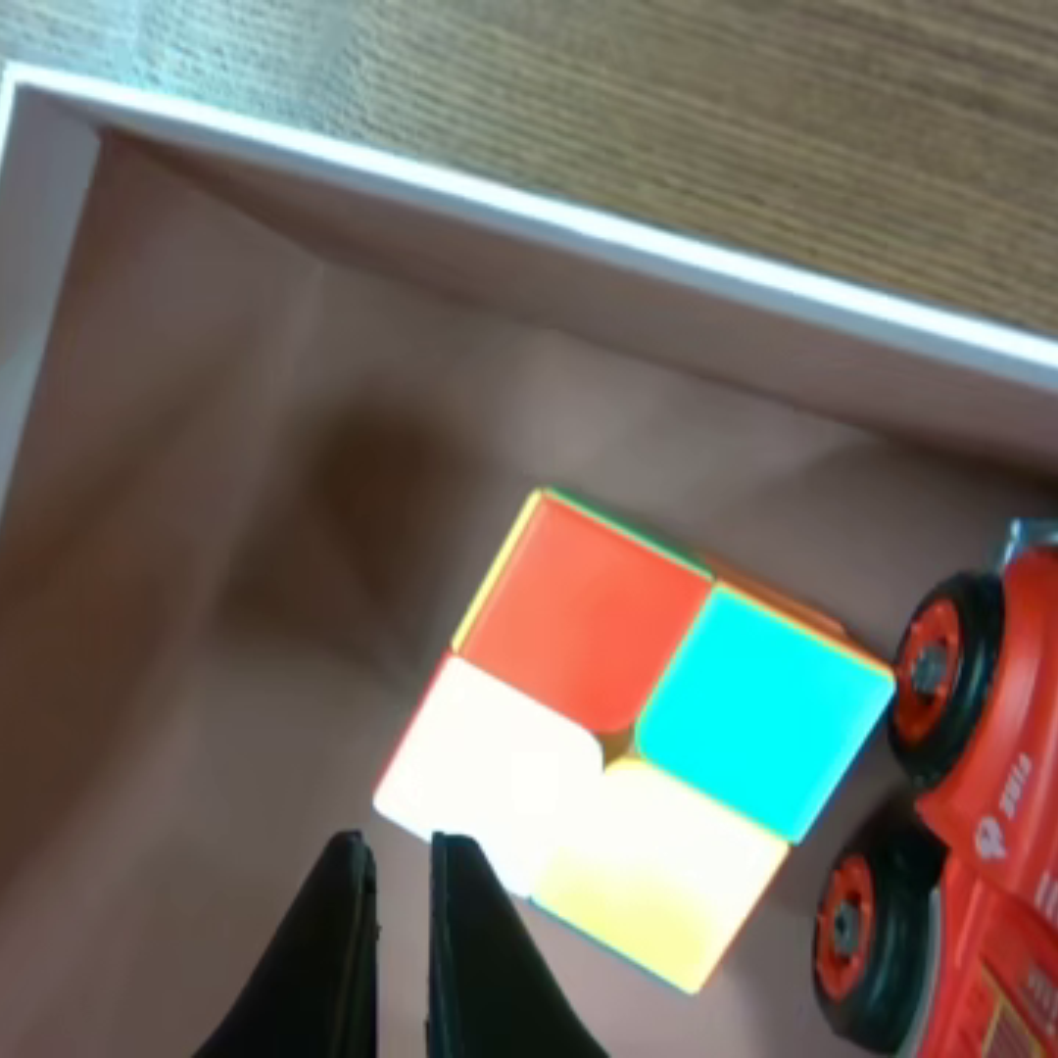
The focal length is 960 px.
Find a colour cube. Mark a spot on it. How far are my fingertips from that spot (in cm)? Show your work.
Where the fingertips would meet: pixel (406, 876), depth ≈ 9.5 cm
Colour cube: pixel (648, 709), depth ≈ 12.1 cm
Forward = object depth - fingertip depth = 12.1 - 9.5 = 2.6 cm
Right of the fingertips ≈ 3.1 cm
Down from the fingertips ≈ -1.1 cm
Distance = sqrt(forward^2 + right^2 + down^2) = sqrt(2.6^2 + 3.1^2 + (-1.1)^2) = 4.2 cm
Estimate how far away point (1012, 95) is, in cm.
15.4
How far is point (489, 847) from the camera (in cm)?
12.7
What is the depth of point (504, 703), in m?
0.125
